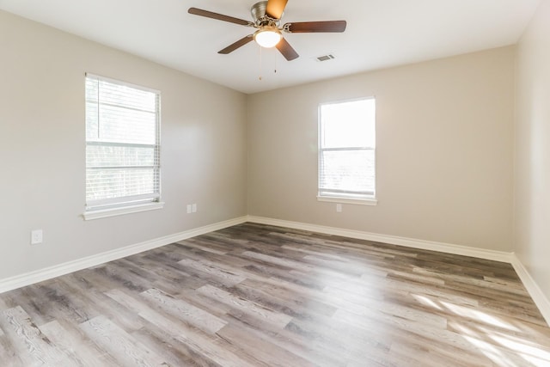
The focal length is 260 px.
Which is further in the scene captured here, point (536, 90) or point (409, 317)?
point (536, 90)

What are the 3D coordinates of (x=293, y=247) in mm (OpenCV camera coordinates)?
(261, 910, 3740)

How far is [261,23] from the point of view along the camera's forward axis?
2262 millimetres

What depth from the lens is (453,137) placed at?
3438 mm

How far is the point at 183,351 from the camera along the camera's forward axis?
1665mm

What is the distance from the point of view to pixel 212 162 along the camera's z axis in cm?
468

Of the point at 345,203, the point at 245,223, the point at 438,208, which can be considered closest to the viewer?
the point at 438,208

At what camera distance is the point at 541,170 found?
7.50 feet

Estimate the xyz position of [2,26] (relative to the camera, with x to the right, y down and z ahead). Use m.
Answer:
(-2.50, -1.44, 2.43)

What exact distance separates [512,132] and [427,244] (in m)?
1.69

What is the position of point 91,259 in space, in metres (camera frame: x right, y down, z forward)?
(-2.13, 0.88, 3.08)

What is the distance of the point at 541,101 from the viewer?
2.28 m

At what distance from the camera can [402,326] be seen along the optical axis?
6.29ft

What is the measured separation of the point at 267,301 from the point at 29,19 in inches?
138

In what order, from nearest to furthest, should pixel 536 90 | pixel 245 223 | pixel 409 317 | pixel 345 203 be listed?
1. pixel 409 317
2. pixel 536 90
3. pixel 345 203
4. pixel 245 223

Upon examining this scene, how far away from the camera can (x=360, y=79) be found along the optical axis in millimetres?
4062

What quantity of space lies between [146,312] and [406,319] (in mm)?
2019

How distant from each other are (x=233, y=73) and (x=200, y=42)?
3.46 feet

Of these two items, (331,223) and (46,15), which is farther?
(331,223)

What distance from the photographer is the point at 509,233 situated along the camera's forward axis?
125 inches

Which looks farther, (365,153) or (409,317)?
(365,153)

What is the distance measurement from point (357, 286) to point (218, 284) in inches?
53.3

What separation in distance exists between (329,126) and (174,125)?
2.47m
